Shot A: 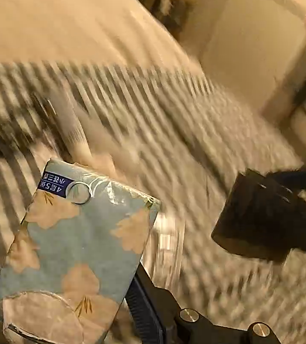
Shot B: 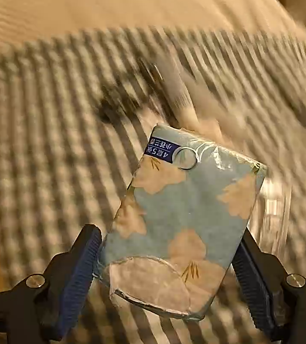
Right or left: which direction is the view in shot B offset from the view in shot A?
left

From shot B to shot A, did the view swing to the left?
no

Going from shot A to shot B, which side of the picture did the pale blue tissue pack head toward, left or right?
right

